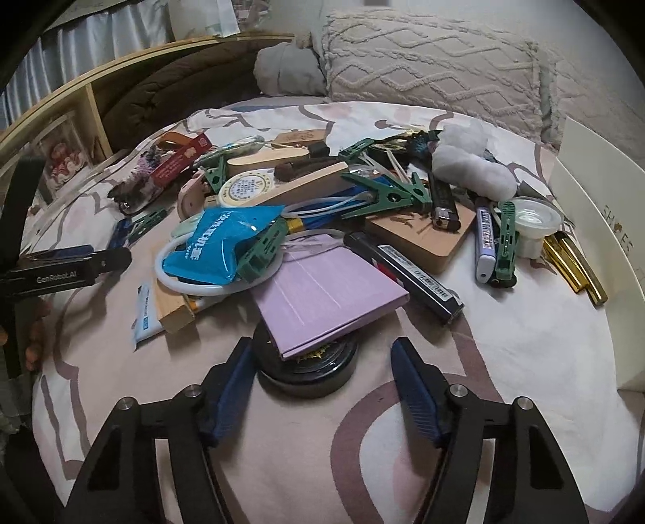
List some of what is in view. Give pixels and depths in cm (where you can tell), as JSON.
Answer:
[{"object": "dark round tin", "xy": [311, 368], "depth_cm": 9.4}, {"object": "blue packet", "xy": [229, 241], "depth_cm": 12.4}, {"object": "white box", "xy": [600, 241]}, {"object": "wood block", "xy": [427, 229], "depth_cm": 15.1}, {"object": "purple notebook", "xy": [326, 290], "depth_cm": 11.9}, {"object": "black lighter", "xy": [408, 273], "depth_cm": 12.8}]

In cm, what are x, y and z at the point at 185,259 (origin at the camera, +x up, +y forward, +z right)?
(1.0, 12.5, -7.9)

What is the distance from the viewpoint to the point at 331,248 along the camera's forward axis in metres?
0.153

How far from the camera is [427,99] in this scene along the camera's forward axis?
50.6 centimetres

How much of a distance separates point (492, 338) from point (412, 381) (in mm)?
61

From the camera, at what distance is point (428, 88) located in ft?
1.584

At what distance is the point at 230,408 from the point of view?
7.7 centimetres

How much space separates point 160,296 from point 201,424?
8.1cm

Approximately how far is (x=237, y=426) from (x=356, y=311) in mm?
74

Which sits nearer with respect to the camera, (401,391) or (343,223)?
(401,391)

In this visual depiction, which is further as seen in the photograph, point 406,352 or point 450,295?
point 450,295

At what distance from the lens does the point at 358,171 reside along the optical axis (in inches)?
7.01

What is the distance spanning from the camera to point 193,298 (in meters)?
0.119

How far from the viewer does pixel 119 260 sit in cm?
16.1

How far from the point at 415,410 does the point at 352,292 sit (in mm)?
60

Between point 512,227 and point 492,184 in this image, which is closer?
point 512,227

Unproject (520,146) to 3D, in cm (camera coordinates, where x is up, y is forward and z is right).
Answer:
(20.6, 25.8, 30.6)

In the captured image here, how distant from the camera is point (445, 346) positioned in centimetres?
11.0
